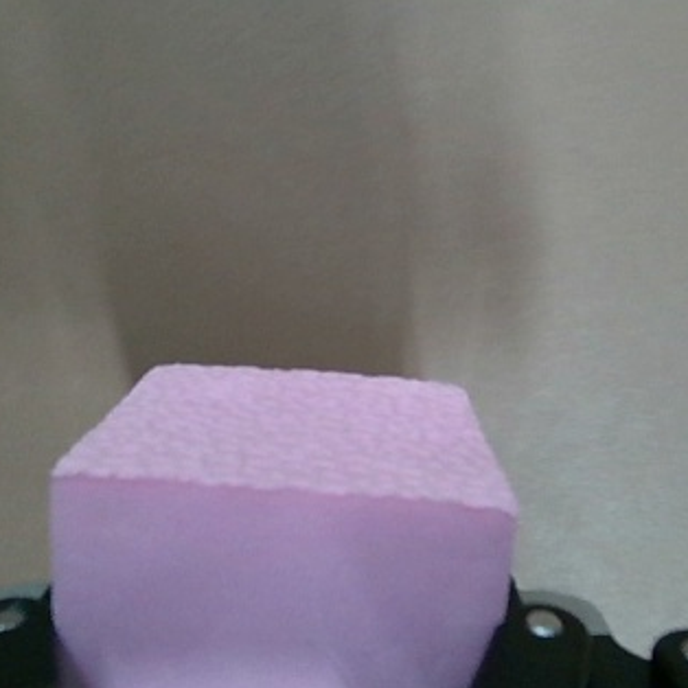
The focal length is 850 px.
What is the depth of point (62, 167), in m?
0.204
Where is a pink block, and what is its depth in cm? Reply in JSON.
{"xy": [283, 546], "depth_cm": 10.6}
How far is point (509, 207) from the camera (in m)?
0.198
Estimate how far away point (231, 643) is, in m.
0.108
